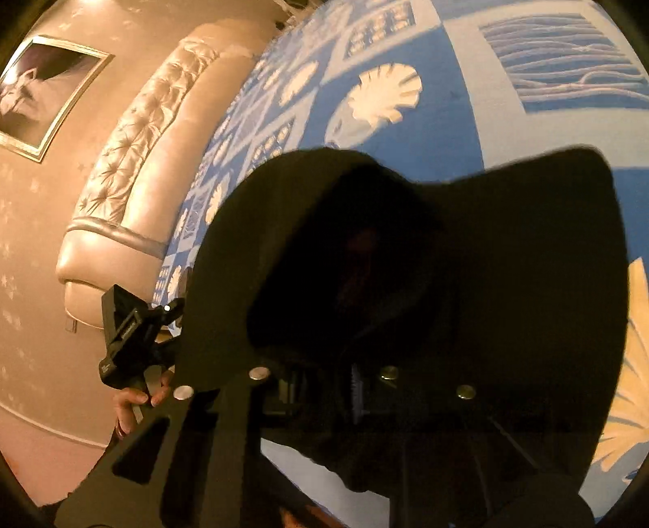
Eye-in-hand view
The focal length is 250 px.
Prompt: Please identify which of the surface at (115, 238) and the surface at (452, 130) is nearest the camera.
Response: the surface at (452, 130)

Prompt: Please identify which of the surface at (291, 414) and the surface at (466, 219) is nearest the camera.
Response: the surface at (291, 414)

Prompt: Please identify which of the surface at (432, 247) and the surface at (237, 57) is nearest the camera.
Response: the surface at (432, 247)

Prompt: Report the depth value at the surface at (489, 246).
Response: 111 mm

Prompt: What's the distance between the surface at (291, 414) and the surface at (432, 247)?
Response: 109 mm

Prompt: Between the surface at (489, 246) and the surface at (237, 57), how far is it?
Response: 1666 mm

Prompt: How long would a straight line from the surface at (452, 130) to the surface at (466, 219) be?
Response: 78 mm

